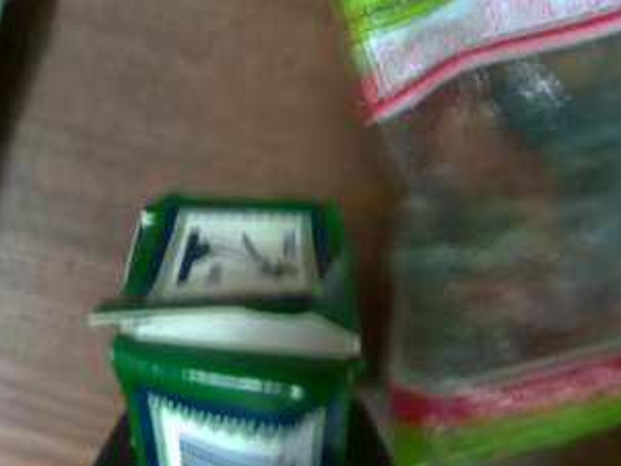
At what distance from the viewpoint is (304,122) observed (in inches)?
5.98

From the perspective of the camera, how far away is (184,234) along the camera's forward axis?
0.247ft

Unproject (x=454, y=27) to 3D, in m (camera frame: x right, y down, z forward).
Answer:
(0.025, -0.035, 0.117)

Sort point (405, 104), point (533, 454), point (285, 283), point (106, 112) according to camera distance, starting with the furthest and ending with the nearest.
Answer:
point (533, 454)
point (106, 112)
point (405, 104)
point (285, 283)

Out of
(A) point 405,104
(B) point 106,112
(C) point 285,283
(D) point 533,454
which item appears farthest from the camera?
(D) point 533,454

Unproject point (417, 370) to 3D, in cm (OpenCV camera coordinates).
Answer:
(2.1, 2.8, 14.0)

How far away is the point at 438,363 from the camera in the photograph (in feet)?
0.451

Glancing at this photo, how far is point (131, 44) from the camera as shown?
142 mm

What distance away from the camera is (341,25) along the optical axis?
0.147 meters

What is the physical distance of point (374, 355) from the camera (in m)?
0.169

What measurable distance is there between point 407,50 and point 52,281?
0.096 metres

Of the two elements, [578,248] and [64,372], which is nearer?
[578,248]

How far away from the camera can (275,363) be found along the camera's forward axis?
61mm

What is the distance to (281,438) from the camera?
6.3 centimetres

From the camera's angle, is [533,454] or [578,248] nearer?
[578,248]

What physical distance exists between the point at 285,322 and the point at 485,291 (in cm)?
8.0

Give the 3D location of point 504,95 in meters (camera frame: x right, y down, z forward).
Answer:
(0.034, -0.024, 0.121)

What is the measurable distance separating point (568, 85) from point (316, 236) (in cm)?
6.8

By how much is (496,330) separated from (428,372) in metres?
0.016

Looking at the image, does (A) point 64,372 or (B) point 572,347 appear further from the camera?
(A) point 64,372

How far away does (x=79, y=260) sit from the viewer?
0.153 metres

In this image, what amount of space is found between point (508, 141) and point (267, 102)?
0.176ft
